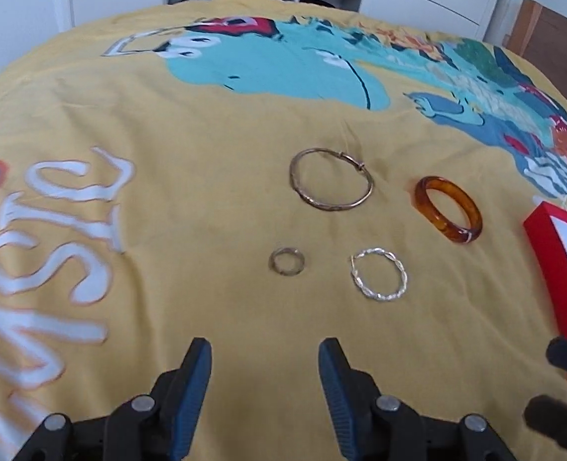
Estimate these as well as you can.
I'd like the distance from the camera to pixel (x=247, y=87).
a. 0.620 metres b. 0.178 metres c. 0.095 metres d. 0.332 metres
d
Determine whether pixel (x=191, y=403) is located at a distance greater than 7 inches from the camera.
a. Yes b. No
b
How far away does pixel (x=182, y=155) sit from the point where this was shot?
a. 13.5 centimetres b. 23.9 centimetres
b
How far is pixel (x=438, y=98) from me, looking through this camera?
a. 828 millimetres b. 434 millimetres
b
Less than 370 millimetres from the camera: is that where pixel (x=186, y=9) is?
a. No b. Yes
a
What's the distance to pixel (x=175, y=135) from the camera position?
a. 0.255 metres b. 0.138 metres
a
